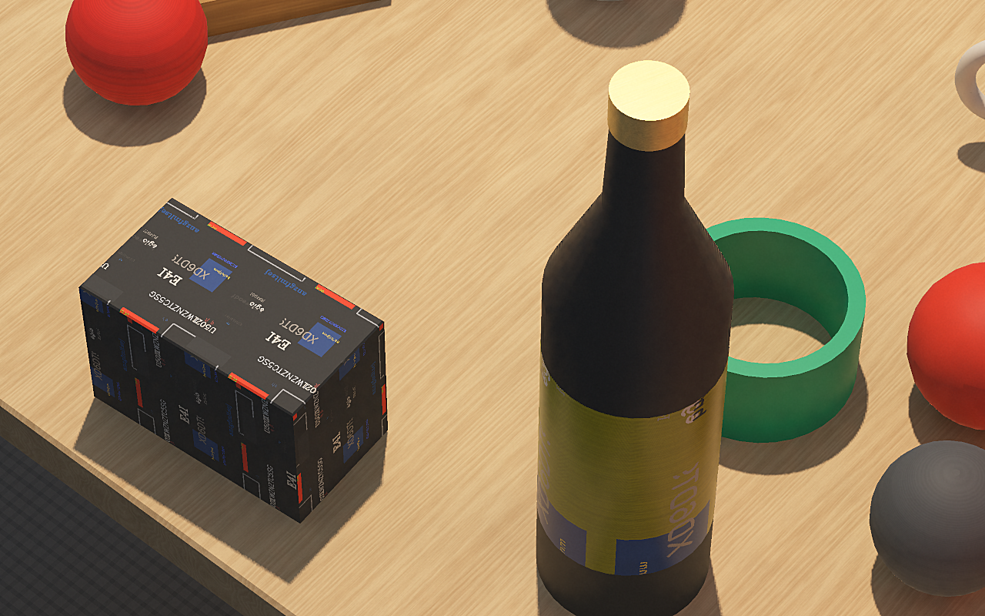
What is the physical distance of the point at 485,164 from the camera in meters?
1.659

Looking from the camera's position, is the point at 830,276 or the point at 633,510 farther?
the point at 830,276

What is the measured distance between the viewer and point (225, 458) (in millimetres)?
1530

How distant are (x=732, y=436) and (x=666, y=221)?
0.836ft

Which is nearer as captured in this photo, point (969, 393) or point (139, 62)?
point (969, 393)

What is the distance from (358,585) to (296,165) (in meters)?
0.244

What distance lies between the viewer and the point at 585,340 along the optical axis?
135.2cm

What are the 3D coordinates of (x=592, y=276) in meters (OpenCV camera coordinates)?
(0.039, -0.012, 1.340)

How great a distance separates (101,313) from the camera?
1512 millimetres

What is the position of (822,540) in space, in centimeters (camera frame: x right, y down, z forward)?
(14.5, 10.2, 152.3)

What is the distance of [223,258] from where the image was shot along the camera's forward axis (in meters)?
1.519

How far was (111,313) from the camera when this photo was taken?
1506 mm

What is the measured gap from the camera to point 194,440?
1537mm

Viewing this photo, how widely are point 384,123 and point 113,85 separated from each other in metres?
0.132

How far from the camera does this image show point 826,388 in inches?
60.62

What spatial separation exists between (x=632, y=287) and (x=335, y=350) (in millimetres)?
197

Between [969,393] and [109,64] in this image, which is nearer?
[969,393]
